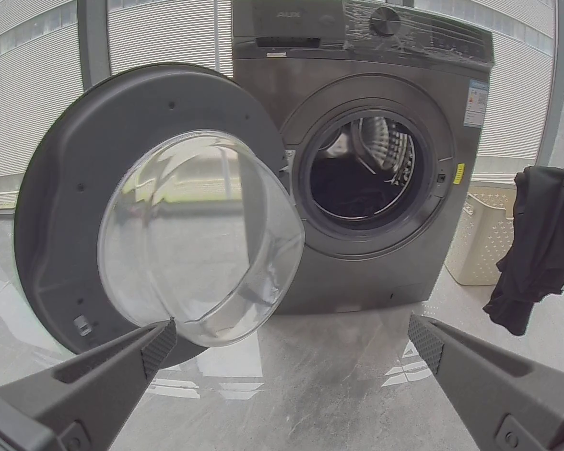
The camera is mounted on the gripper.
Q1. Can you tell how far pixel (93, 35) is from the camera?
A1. About 783 mm from the camera.

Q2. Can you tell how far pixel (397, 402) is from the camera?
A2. About 518 mm from the camera.

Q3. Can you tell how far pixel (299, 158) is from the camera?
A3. About 513 mm from the camera.

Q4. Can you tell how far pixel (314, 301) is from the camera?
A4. About 734 mm from the camera.

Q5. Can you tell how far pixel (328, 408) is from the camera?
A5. About 527 mm from the camera.

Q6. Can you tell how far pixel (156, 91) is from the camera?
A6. About 219 mm from the camera.

